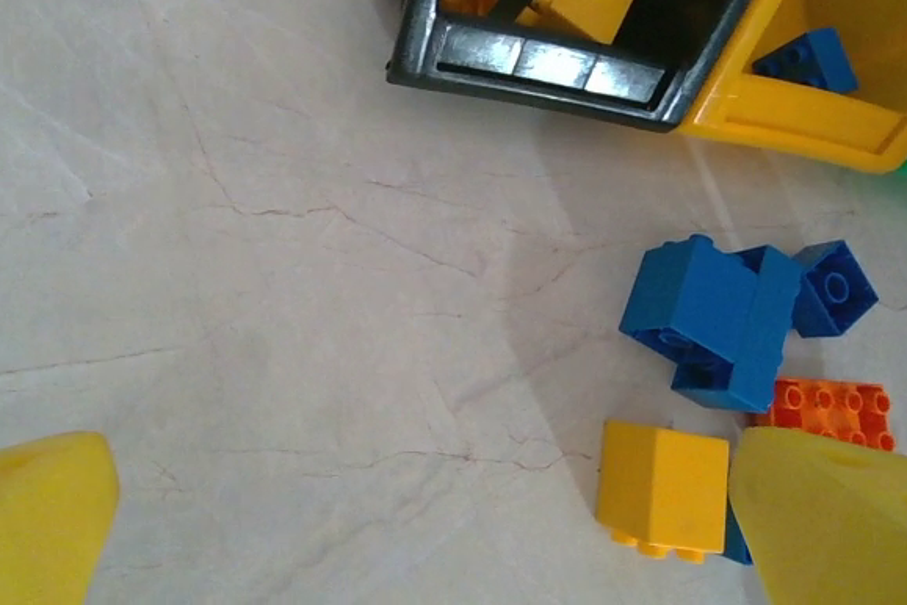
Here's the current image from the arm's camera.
[request] Taking the small blue brick at <838, 295> as the fixed target, in which direction, right or left, must the yellow lego at <664, 478> travel within the frame?
[reply] right
[request] is the small blue brick at <838, 295> down or up from the yellow lego at <664, 478> in the frame
[reply] up
